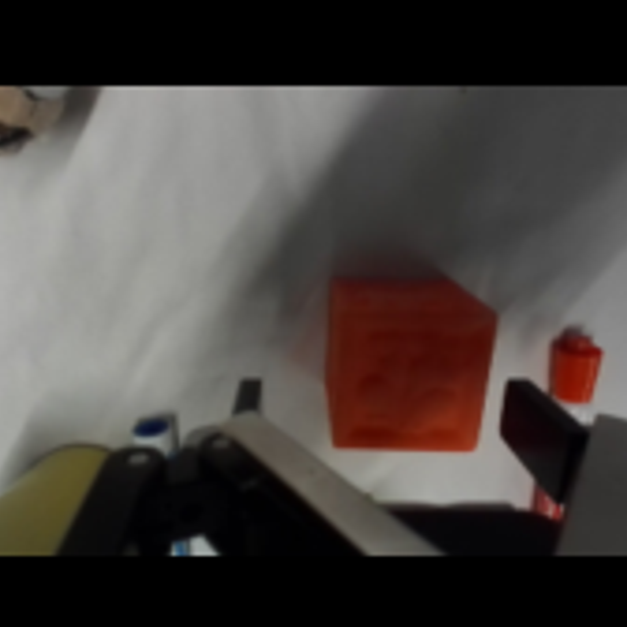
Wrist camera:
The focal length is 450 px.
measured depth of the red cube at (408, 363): 17 cm
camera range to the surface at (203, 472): 10 cm
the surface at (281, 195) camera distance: 19 cm
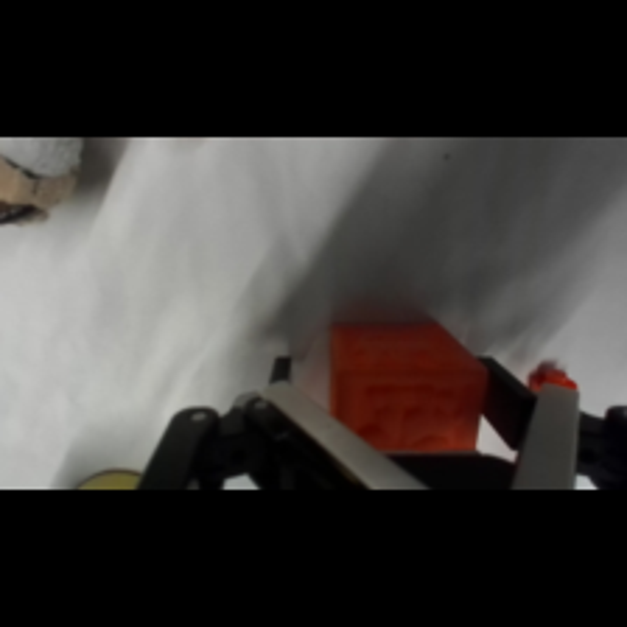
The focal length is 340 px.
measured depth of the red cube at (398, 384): 13 cm
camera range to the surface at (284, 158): 15 cm
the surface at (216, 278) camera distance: 16 cm
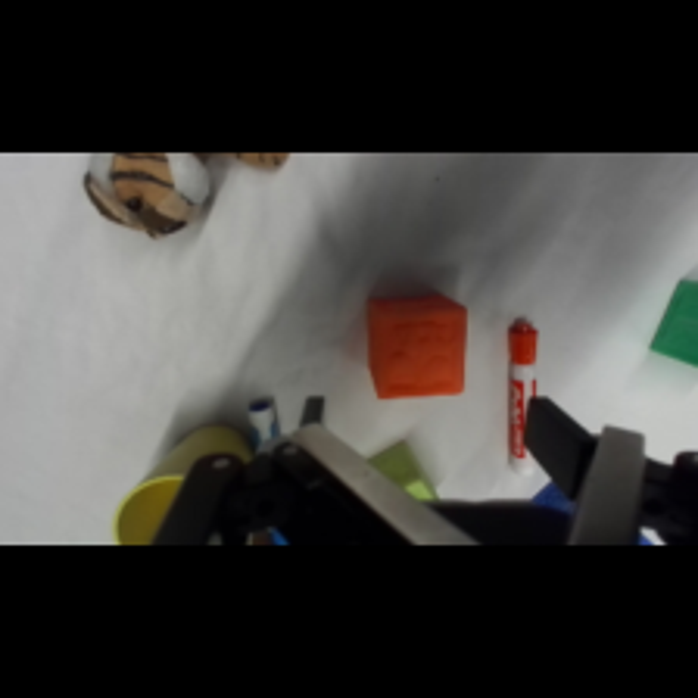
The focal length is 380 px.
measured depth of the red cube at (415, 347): 23 cm
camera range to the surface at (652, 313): 29 cm
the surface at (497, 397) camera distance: 30 cm
